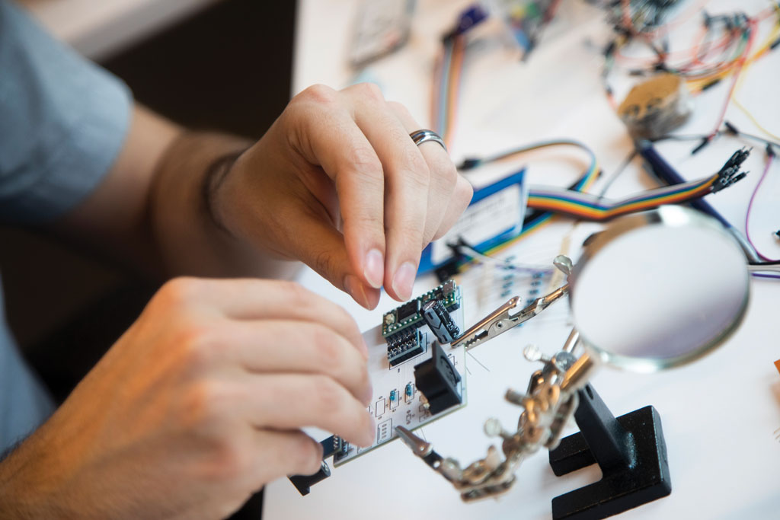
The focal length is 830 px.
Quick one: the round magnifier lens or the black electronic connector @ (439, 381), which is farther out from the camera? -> the black electronic connector
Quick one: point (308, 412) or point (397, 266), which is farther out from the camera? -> point (397, 266)
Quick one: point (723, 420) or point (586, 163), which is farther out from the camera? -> point (586, 163)
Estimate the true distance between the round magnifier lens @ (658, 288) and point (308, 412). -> 0.127 m
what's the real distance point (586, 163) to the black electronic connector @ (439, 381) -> 0.200 m
